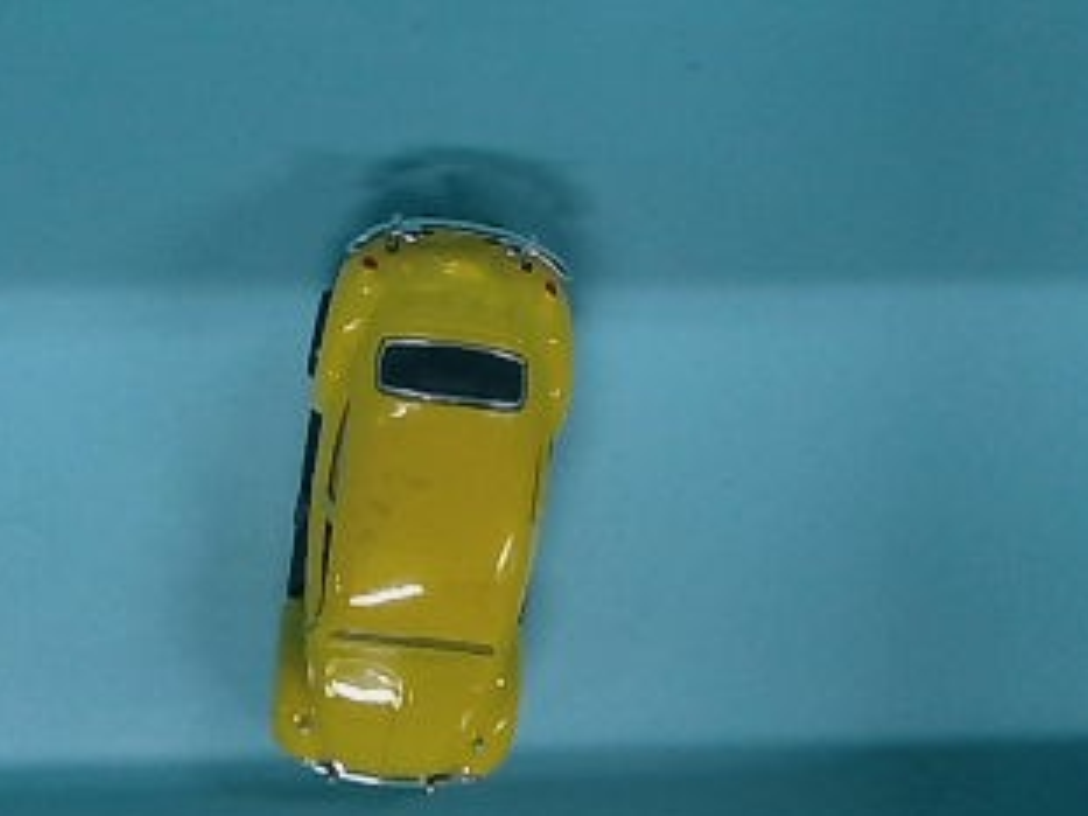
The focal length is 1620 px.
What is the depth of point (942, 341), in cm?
31.3
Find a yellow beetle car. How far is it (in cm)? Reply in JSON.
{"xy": [442, 330], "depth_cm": 27.8}
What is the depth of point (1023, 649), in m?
0.332
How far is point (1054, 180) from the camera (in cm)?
30.4
